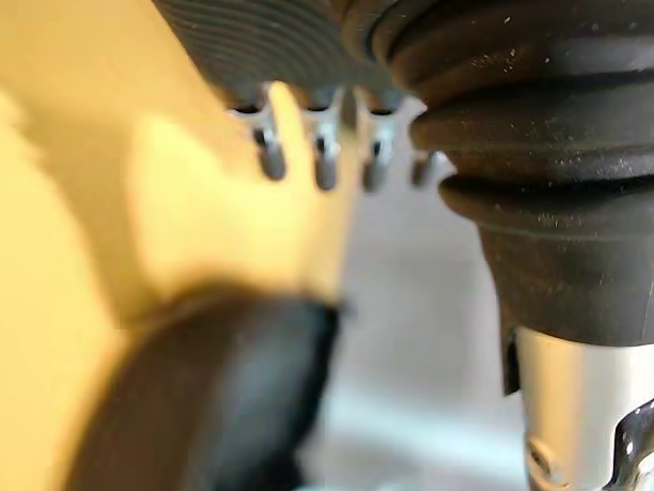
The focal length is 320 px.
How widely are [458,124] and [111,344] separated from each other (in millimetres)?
135

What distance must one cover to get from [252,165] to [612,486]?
0.159 m

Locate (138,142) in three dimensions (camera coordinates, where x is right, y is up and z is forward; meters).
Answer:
(-0.065, 0.035, 0.115)

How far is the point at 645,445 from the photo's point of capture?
0.057 m

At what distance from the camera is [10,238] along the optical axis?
9.4 cm

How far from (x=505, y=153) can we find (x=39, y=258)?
5.01 inches

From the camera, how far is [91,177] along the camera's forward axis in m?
0.107

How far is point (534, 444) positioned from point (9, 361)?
14.3 cm

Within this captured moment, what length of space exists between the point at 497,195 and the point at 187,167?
11.5cm

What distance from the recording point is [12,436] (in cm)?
10.0

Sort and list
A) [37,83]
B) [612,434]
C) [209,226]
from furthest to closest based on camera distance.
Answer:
[209,226] → [37,83] → [612,434]

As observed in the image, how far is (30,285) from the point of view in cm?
9.9

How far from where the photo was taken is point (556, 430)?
65 mm

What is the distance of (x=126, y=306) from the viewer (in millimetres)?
123

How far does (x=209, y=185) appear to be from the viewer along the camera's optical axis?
5.52 inches

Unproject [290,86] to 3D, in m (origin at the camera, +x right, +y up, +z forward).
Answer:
(-0.010, 0.044, 0.091)

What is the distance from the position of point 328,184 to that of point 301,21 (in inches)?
3.44

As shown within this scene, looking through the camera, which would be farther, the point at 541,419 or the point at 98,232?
the point at 98,232

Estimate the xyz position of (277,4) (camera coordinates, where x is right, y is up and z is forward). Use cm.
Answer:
(-1.0, 4.9, 6.7)

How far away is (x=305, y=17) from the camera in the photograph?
2.71 inches

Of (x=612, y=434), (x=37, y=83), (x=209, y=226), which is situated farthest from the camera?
(x=209, y=226)

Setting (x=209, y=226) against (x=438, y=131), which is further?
(x=209, y=226)

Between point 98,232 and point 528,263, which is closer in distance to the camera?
point 528,263
